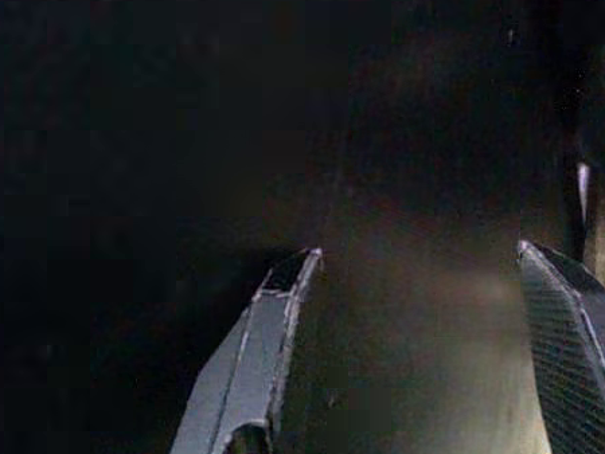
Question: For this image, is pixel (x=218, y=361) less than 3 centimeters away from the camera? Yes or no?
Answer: No.

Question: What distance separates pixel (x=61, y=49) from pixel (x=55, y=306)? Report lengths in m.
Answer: 0.033 meters.

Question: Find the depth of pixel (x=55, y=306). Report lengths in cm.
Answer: 7.6 centimeters.

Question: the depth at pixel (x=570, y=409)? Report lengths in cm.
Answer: 7.8 centimeters.

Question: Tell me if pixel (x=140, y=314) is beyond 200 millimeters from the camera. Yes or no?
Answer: No.

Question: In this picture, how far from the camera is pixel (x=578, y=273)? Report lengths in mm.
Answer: 87 millimeters.

